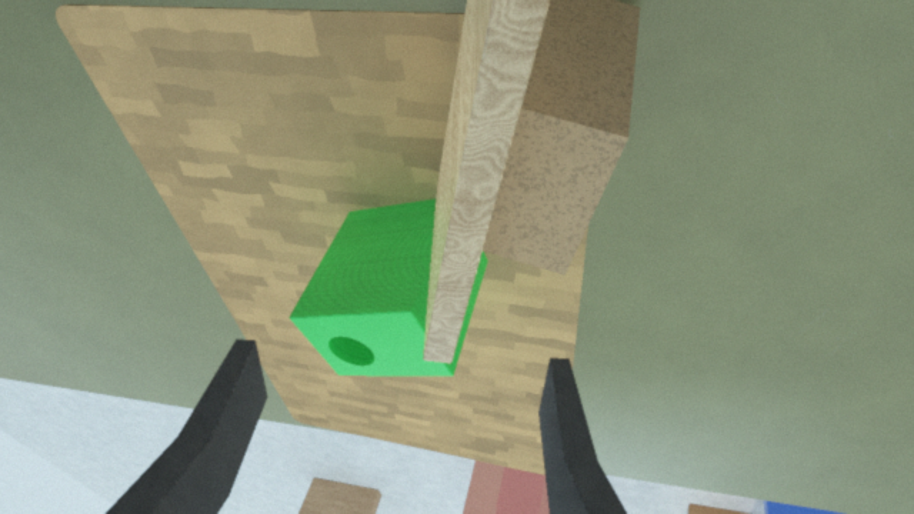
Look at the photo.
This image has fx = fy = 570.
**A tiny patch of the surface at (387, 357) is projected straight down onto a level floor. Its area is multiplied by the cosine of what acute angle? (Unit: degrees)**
0 deg

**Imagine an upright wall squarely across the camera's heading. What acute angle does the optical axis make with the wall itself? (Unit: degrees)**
49 deg

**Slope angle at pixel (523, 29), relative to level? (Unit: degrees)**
13 deg

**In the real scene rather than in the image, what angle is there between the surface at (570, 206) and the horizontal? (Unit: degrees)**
0 deg

